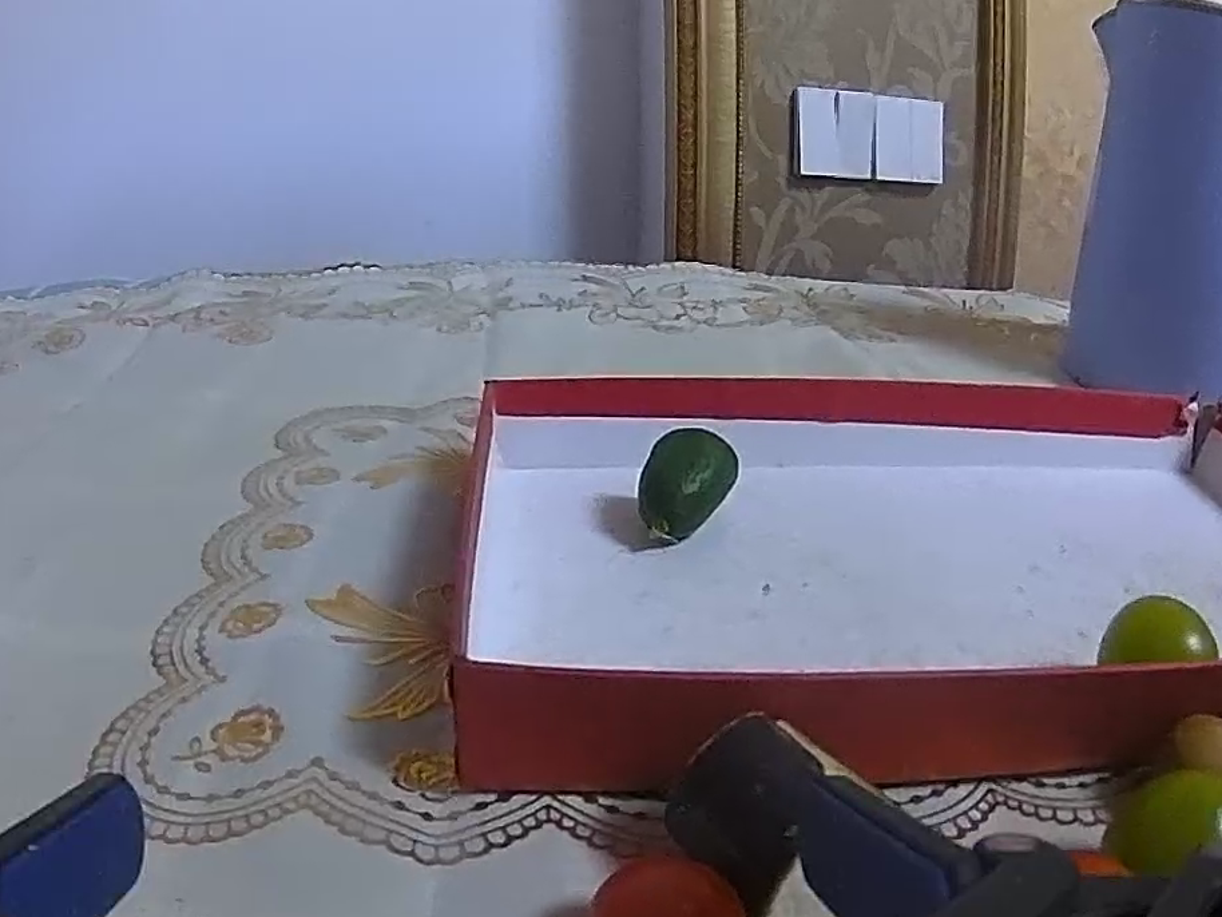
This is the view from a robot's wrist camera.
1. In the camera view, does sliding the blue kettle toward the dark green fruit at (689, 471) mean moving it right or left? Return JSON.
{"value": "left"}
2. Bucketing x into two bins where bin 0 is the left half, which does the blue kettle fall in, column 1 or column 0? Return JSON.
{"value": "column 1"}
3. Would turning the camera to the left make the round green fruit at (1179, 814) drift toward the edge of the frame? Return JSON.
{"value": "yes"}
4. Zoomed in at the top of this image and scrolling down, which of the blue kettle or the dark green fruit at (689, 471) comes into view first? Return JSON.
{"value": "the blue kettle"}
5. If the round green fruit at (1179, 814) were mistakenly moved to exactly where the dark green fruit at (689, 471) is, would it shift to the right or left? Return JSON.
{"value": "left"}
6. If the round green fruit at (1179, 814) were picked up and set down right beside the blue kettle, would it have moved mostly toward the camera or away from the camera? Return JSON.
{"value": "away from the camera"}
